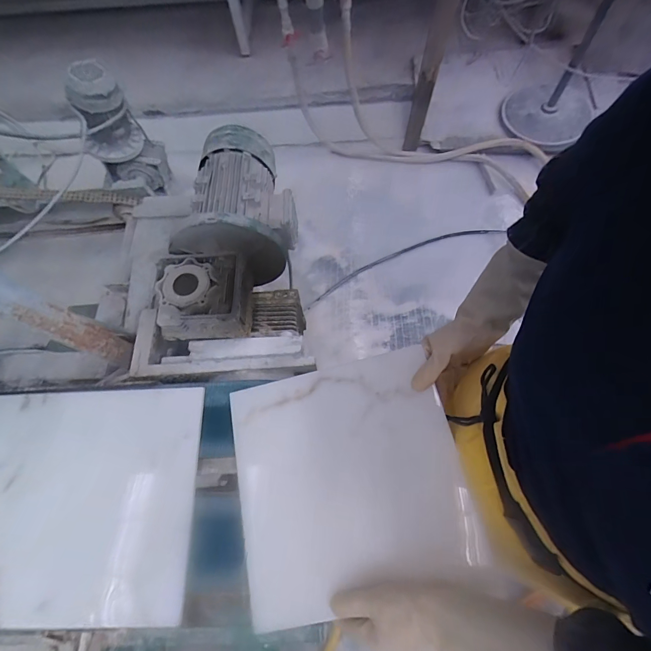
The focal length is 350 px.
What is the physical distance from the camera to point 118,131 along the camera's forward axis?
113.9cm

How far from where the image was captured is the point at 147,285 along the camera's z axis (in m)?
0.80

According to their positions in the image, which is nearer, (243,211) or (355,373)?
(355,373)

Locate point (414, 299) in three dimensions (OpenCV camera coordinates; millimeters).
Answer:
(355, -106, 1402)

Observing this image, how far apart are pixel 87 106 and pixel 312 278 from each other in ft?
2.88

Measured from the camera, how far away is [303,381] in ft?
1.74

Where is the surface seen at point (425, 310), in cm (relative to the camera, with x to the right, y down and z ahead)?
(39.5, -6.1, 138.9)

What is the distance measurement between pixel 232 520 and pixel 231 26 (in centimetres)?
211.5

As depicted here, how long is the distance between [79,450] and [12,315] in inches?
8.93

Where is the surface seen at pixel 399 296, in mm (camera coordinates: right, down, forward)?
(296, -116, 1410)

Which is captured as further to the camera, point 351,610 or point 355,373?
point 355,373

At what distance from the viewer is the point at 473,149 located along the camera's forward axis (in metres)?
1.60

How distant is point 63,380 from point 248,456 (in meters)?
0.50

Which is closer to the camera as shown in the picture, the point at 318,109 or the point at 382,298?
the point at 382,298

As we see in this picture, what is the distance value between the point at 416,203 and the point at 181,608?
157.5 centimetres

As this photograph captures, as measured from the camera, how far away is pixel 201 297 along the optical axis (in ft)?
1.76

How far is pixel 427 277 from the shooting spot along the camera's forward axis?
1.41 metres

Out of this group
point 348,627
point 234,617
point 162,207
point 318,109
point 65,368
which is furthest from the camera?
point 318,109

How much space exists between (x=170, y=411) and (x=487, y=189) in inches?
61.91

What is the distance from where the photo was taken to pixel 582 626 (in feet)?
0.98

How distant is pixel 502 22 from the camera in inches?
45.24

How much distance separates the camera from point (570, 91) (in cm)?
147.0

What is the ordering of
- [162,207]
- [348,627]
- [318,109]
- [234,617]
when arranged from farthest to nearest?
[318,109]
[162,207]
[234,617]
[348,627]
